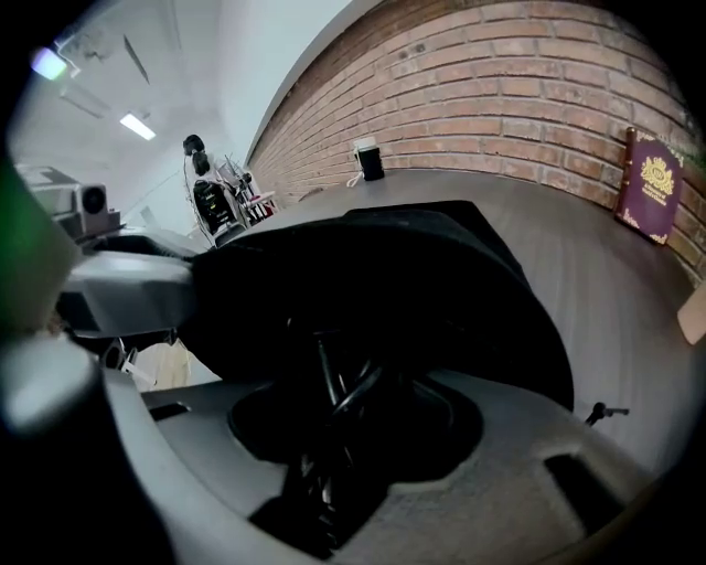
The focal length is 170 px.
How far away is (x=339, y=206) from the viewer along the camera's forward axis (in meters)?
0.415

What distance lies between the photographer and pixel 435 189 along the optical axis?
14.11 inches

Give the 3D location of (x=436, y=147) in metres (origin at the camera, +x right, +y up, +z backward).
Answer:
(0.298, 0.461, -0.469)

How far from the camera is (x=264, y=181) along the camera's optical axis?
2574 mm

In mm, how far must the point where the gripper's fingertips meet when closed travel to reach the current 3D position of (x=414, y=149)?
743

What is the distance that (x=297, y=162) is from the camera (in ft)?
4.355

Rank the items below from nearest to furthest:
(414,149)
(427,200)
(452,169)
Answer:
(427,200)
(452,169)
(414,149)

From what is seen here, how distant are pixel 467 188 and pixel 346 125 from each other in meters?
0.743

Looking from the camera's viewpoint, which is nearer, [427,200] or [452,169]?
[427,200]

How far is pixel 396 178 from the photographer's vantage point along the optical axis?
0.522 meters

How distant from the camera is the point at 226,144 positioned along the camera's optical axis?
7.955 ft

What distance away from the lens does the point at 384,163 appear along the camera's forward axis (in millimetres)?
690

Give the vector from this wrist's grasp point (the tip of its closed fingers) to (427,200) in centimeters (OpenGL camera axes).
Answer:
(16.2, 21.1, -20.6)

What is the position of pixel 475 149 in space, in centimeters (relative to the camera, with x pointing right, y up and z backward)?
(38.5, 39.6, -37.2)

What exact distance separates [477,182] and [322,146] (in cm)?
101.1

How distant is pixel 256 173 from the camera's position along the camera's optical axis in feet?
9.035

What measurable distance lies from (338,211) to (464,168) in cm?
46.5

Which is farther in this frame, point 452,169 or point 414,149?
point 414,149

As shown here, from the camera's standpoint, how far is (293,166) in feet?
4.640

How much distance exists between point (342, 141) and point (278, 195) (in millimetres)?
2047

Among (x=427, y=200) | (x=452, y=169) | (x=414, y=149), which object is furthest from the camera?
(x=414, y=149)

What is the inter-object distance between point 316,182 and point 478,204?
1.349 metres

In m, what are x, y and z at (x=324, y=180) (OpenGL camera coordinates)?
(-0.217, 0.735, -1.165)

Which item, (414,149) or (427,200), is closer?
(427,200)

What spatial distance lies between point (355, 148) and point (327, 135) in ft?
1.757
